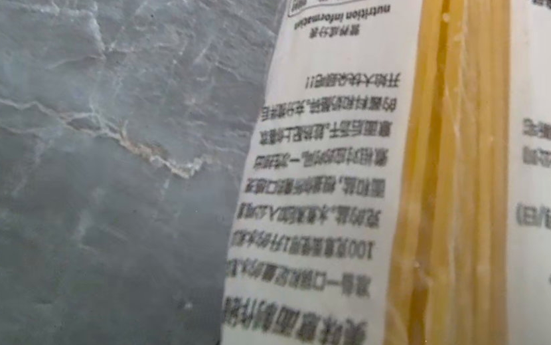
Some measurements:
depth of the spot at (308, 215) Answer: 74 mm
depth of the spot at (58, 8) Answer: 136 mm
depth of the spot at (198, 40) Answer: 130 mm
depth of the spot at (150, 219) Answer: 120 mm
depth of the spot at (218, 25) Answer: 130 mm
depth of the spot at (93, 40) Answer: 133 mm
